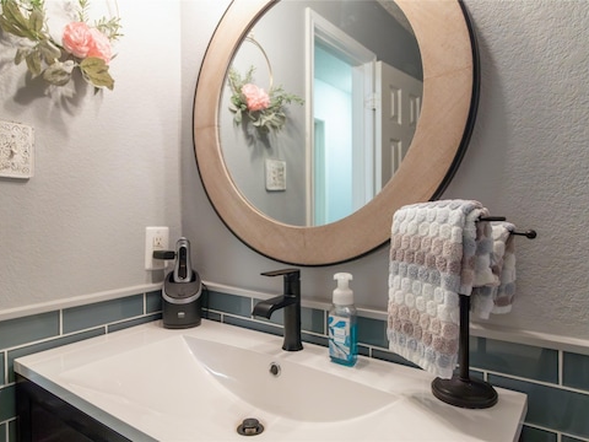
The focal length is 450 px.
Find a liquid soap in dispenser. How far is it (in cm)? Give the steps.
Position in the image: (342, 323)
Edges: (342, 273), (345, 365)
Size in the image = √((345 − 342)² + (365 − 273)²) = 92 px
Real size ≈ 17.6 cm
Depth = focal length × real size ÷ size in the image = 450 × 17.6 ÷ 92 = 86.1 cm
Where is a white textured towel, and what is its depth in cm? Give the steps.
Position in the image: (437, 278)
Edges: (419, 365), (453, 200)
Size in the image = √((453 − 419)² + (365 − 200)²) = 168 px
Real size ≈ 25.2 cm
Depth = focal length × real size ÷ size in the image = 450 × 25.2 ÷ 168 = 67.5 cm
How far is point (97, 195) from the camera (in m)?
1.07
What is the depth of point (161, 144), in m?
1.22
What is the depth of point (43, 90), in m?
0.97
